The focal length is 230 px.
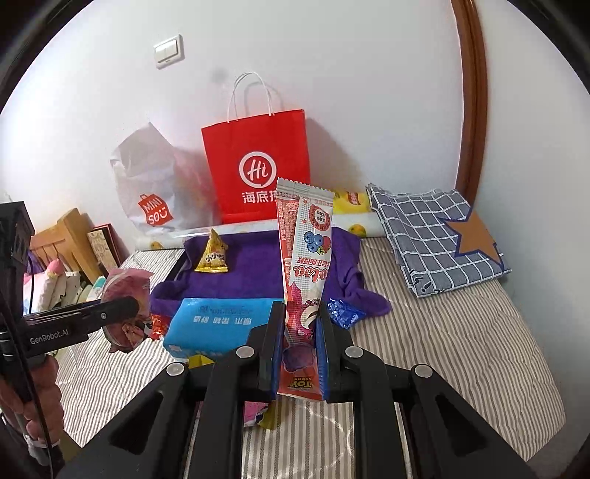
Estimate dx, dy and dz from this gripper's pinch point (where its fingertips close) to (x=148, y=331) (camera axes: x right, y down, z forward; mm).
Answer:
(-146, 41, 45)

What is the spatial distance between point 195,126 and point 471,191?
79.1cm

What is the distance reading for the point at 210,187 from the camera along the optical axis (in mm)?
562

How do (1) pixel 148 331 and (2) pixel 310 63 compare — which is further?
(2) pixel 310 63

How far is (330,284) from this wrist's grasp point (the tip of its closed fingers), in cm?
24.2

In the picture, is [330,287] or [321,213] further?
[330,287]

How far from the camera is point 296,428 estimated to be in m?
0.191

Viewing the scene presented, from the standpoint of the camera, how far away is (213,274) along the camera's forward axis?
1.366ft

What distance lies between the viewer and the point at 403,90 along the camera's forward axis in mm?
415

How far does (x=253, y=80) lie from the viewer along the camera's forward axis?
421mm

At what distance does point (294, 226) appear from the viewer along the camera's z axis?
0.341 ft

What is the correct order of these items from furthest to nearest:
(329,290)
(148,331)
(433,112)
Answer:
(433,112) > (329,290) > (148,331)

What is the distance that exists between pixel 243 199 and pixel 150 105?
0.413m

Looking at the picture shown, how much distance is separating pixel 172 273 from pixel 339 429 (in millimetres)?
379

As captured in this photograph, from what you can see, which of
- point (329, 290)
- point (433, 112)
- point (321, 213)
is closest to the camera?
point (321, 213)

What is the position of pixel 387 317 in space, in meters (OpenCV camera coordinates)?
(0.130, 0.099, 0.308)

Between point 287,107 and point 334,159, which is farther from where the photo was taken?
point 334,159

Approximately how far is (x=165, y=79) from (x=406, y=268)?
0.730 meters

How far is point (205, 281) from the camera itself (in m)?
0.401

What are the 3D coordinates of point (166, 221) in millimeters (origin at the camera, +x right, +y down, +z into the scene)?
(-334, -73, 499)

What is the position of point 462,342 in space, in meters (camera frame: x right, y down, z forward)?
(0.235, 0.132, 0.245)

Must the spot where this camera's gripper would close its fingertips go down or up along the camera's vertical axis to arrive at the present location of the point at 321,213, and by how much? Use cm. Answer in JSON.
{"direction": "up", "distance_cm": 5.4}

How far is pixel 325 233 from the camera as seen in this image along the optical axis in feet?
0.350

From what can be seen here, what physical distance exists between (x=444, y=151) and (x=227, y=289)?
2.124 feet

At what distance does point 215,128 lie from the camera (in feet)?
1.337

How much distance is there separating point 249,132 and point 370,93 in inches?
12.06

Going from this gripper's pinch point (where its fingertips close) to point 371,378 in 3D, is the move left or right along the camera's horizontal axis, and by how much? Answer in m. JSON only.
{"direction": "right", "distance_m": 0.021}
